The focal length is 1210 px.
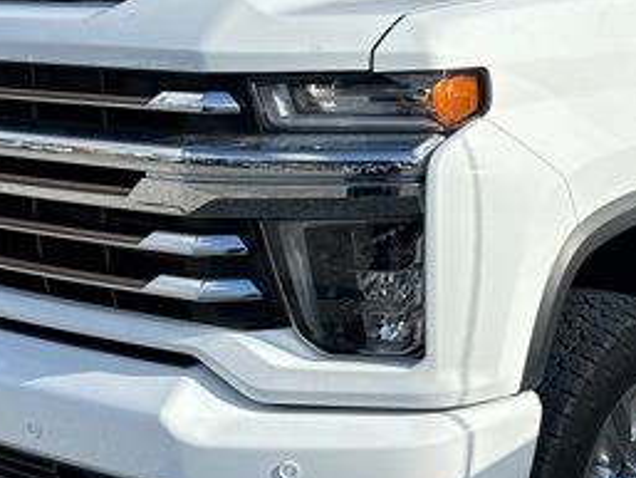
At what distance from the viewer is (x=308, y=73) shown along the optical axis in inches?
80.8

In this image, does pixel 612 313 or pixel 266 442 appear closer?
pixel 266 442

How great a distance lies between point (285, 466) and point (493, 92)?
0.74 meters

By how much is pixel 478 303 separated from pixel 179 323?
1.78 ft

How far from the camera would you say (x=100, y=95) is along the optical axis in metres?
2.21

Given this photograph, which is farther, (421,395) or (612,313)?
(612,313)

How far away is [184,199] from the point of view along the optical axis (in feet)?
6.91

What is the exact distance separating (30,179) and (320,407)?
720mm

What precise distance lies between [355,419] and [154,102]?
644 mm

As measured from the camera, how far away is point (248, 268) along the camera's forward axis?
2.13 metres

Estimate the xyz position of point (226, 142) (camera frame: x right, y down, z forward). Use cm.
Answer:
(-15, -16, 209)

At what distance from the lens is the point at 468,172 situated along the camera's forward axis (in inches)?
80.3

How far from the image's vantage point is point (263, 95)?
2079 millimetres

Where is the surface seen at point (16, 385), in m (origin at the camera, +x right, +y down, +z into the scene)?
(-0.55, 0.27, 2.28)

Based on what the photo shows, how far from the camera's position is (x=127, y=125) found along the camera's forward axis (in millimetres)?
2208

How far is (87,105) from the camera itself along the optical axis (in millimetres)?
2230

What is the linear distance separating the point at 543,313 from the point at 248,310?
539mm

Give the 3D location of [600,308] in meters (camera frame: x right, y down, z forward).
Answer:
(0.59, 0.14, 2.47)

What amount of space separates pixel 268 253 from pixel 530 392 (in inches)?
21.7

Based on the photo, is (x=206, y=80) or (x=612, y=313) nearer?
(x=206, y=80)

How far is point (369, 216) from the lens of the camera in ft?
6.62
